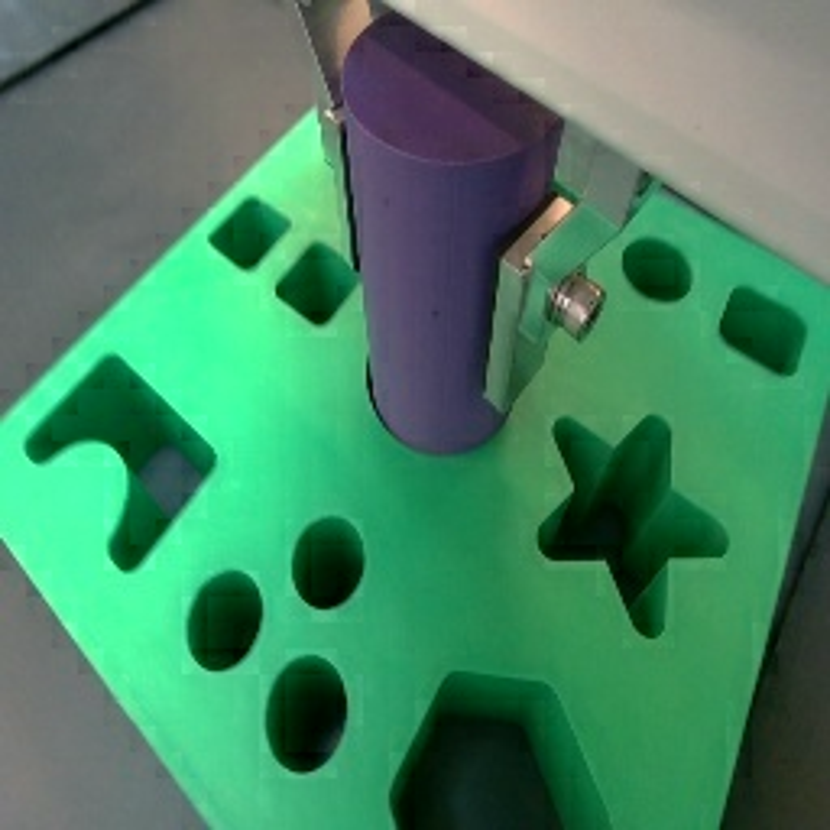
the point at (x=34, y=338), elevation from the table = 0.0 centimeters
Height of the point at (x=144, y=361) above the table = 4.8 centimeters
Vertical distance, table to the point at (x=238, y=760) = 4.8 centimeters
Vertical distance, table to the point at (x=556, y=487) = 4.5 centimeters
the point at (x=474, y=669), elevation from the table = 4.6 centimeters
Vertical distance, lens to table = 19.0 centimeters
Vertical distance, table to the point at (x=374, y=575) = 4.7 centimeters
